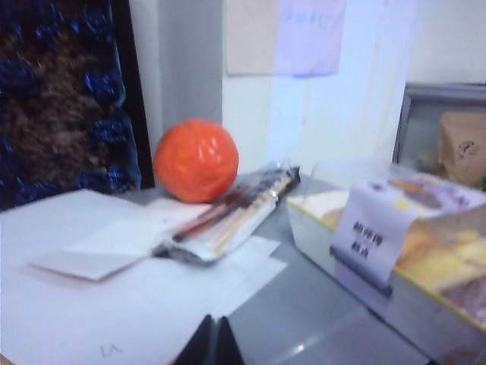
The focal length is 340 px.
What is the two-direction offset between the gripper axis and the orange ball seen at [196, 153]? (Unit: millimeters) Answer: 37 millimeters to the left and 37 millimeters down
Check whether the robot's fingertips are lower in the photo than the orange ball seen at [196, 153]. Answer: yes
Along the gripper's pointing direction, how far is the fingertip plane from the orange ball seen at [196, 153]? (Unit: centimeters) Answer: about 19.6 centimeters
